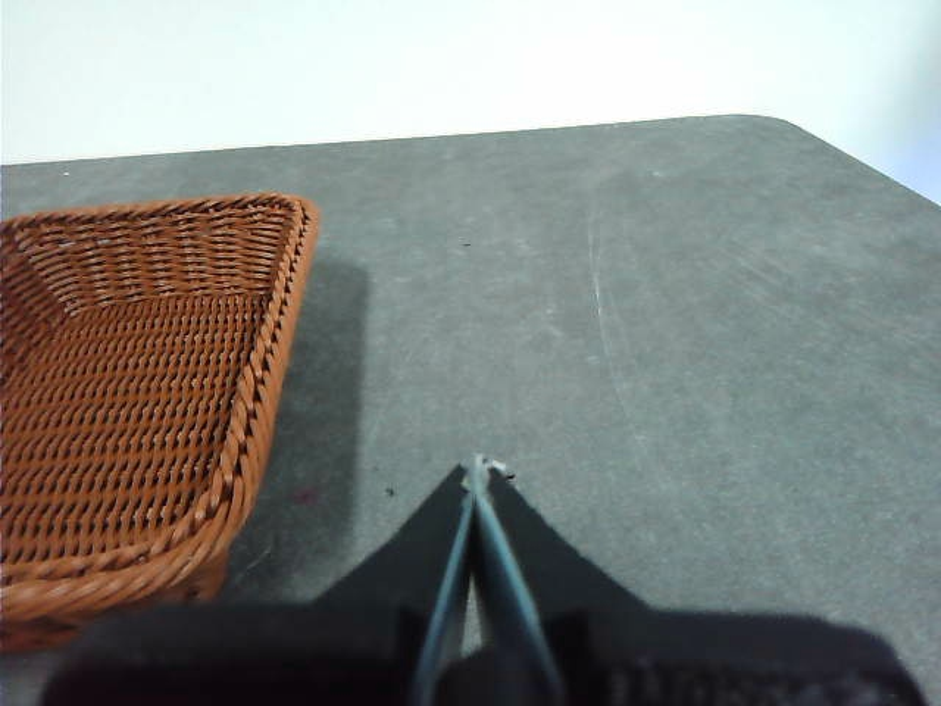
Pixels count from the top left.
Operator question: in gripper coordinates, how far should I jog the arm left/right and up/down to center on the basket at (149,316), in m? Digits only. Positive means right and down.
-0.196, 0.051
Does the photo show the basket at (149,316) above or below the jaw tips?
above
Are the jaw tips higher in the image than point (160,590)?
yes
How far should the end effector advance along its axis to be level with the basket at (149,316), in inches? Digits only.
10.2
